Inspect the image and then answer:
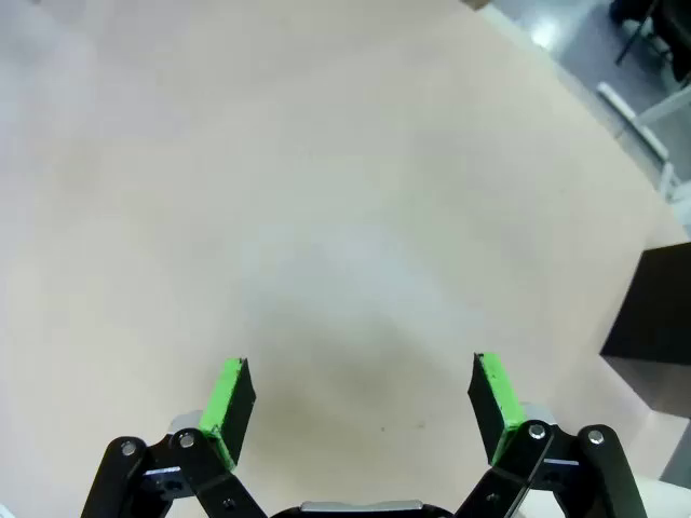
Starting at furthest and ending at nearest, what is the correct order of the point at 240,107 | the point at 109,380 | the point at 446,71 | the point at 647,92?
1. the point at 647,92
2. the point at 446,71
3. the point at 240,107
4. the point at 109,380

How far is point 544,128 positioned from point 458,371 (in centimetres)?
21.2

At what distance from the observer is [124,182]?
0.780ft

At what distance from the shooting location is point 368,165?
263mm

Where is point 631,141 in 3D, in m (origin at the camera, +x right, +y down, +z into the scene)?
(1.180, -0.519, 1.260)

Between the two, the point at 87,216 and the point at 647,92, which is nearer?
the point at 87,216

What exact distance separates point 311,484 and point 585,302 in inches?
9.93

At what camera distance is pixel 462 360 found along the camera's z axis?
26.0cm

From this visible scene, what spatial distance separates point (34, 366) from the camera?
21.6 cm

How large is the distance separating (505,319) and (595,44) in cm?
175.8

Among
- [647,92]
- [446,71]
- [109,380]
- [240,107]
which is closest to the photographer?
[109,380]

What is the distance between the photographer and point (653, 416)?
0.285m

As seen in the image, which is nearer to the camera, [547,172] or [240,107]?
[240,107]

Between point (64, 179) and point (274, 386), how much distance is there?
0.699 ft

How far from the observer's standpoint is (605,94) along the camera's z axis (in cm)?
124.5

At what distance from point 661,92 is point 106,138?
7.144ft

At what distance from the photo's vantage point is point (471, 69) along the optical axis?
0.932 ft

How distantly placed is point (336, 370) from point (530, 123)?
0.815 feet

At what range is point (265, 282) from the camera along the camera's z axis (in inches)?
9.69

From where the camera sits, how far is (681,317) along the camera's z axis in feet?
0.682

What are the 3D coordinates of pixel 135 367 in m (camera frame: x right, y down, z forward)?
(-0.138, 0.066, 0.229)

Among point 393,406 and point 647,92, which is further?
point 647,92

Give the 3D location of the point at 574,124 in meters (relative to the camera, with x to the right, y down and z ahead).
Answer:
(0.207, -0.129, 0.296)
